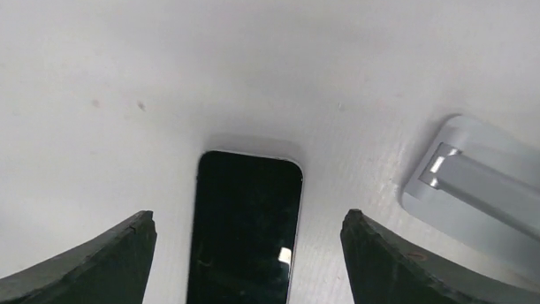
The off-center distance of the phone at x=245, y=257 from the gripper centerline is 4 millimetres left.
Measured along the approach axis, the fingertips are short of the silver folding stand at x=514, y=195 by 29 millimetres.
The forward offset of the phone at x=245, y=257 from the gripper's fingertips along the tool axis is 36 millimetres.
Measured sideways from the fingers, the position of the silver folding stand at x=514, y=195 is 131 millimetres right.
